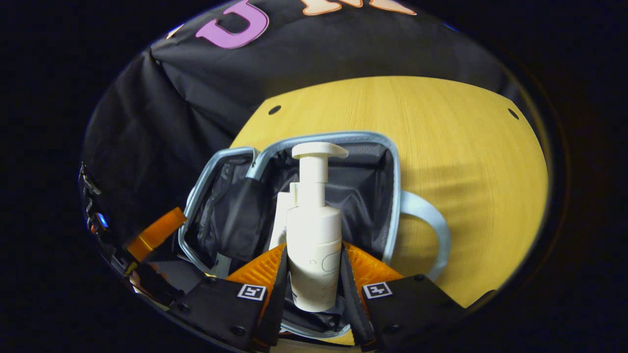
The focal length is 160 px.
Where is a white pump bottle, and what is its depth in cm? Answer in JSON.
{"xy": [314, 235], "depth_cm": 10.5}
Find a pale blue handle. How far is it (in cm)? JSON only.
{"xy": [431, 221], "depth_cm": 17.0}
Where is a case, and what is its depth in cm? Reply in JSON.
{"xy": [392, 166], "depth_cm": 16.3}
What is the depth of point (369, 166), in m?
0.212
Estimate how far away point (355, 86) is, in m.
0.403
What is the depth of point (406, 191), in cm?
20.5
